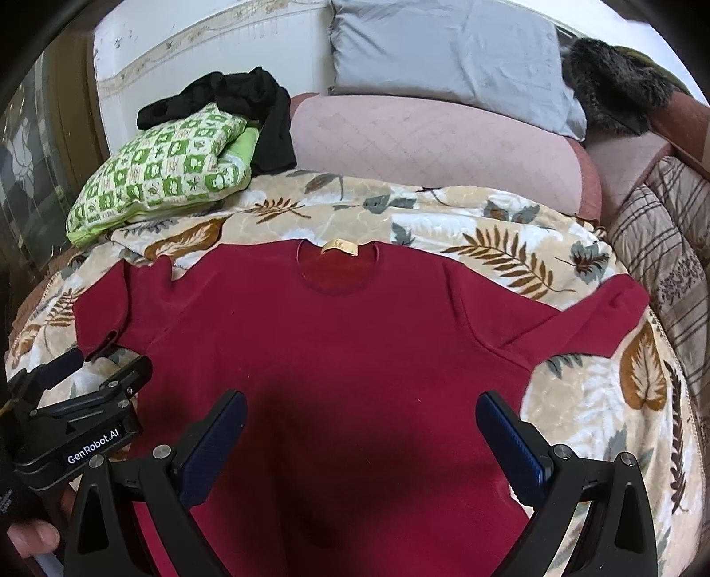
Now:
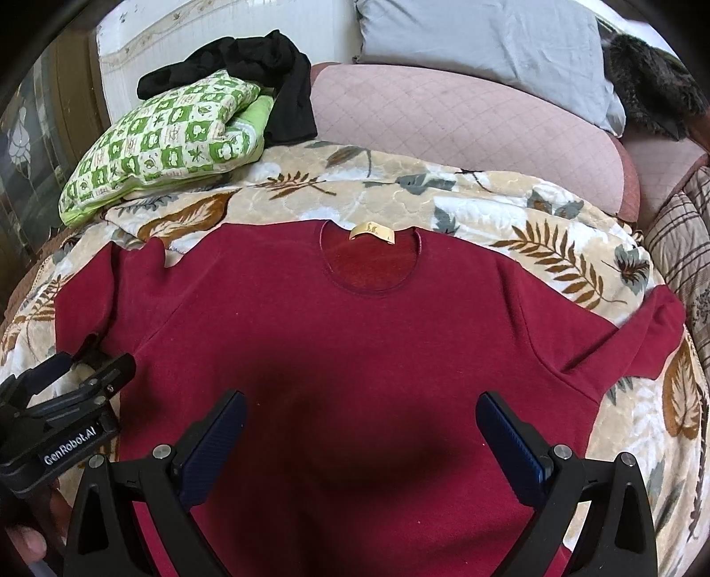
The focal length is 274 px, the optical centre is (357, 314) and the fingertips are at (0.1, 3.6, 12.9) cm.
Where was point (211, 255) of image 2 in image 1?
[209, 270]
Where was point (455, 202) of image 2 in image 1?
[410, 218]
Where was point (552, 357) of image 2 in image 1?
[489, 337]
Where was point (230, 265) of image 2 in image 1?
[226, 277]
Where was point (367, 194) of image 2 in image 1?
[336, 216]
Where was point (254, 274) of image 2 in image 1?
[245, 283]
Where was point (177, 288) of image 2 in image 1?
[182, 298]
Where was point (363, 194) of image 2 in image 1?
[333, 216]
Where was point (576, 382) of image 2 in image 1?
[509, 355]
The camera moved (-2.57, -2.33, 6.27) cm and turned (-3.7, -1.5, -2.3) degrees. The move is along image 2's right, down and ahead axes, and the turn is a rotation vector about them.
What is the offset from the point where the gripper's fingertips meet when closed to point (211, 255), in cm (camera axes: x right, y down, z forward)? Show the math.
Match in image 1: (209, 270)
Lens distortion: too large to triangulate
Depth ≈ 24.5 cm
Right of the camera ≈ -14.7 cm
Down from the camera ≈ -6.0 cm
Offset = (right, down, depth) - fingertips = (-14.7, -6.0, 24.5) - (0.1, 3.6, 12.9) = (-14.8, -9.6, 11.6) cm
Between the fingers? no
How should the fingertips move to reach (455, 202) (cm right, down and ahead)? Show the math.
Match in image 1: (410, 218)
Lens distortion: too large to triangulate
Depth ≈ 29.6 cm
Right of the camera ≈ 11.9 cm
Down from the camera ≈ -13.5 cm
Offset = (right, down, depth) - fingertips = (11.9, -13.5, 29.6) - (0.1, 3.6, 12.9) = (11.8, -17.1, 16.7) cm
Between the fingers? no
